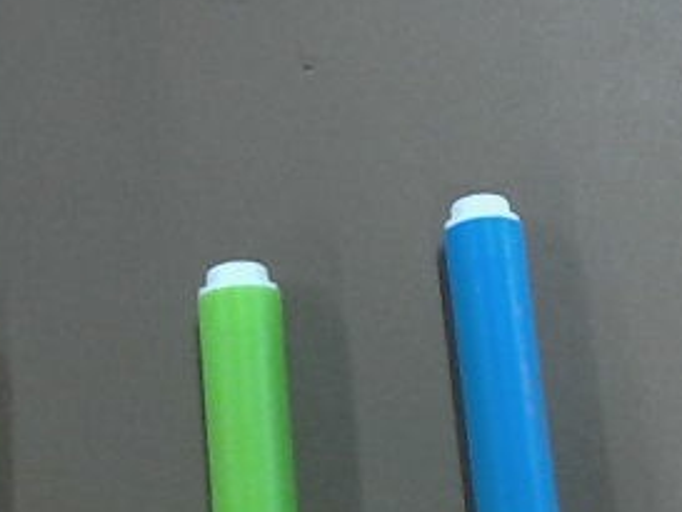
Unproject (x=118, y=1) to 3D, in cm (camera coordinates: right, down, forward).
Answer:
(-4.7, -5.5, 25.6)

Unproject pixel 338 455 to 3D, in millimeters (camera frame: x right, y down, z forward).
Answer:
(0, 39, 229)

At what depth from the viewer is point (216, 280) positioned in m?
0.227

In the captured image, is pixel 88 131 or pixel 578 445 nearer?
pixel 578 445

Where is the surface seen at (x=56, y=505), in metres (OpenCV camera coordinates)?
(-0.053, 0.047, 0.232)

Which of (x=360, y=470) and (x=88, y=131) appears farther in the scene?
(x=88, y=131)

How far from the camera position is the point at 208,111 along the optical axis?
0.248m

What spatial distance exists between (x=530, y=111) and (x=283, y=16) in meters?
0.057

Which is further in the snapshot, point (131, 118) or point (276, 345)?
point (131, 118)

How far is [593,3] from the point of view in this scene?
0.245 meters

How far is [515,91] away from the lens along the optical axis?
24.2 centimetres

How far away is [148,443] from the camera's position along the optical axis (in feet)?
0.766

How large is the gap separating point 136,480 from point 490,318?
0.075 m

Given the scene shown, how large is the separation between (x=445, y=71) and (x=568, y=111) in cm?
2.8

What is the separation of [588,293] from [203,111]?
0.089m

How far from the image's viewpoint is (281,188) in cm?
24.3

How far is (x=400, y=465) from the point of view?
227 mm

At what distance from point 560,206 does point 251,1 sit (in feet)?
0.264

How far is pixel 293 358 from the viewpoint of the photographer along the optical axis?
234mm

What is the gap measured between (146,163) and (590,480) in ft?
0.365

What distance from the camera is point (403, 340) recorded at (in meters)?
0.233
